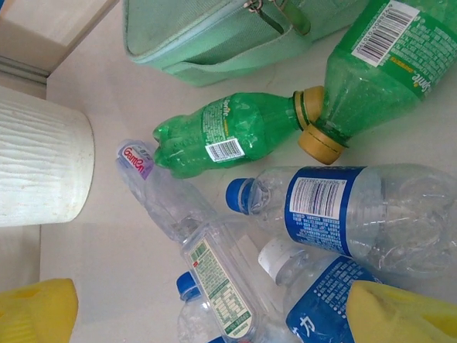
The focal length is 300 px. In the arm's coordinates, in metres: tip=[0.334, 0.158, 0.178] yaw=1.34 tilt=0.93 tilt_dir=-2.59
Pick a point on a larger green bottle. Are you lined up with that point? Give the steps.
Larger green bottle: at (380, 63)
Where the gripper would land if it went straight down: (352, 262)
Error right in the image ≈ 0.027 m
Error up in the image ≈ 0.109 m
Image right, in the arm's axes = (cos(yaw), sin(yaw)) = (cos(1.34), sin(1.34)) = (0.229, 0.973)
Image up, in the arm's axes = (-sin(yaw), cos(yaw)) = (-0.973, 0.229)
Move = error right · image right + error up · image up = 0.027 · (0.229, 0.973) + 0.109 · (-0.973, 0.229) = (-0.100, 0.051) m
Target = tip + move = (0.334, 0.158) + (-0.100, 0.051) = (0.234, 0.209) m
Length of the move = √((-0.100)² + 0.051²) = 0.112 m
Lined up (within 0.02 m)? 0.112 ≥ 0.02, so no
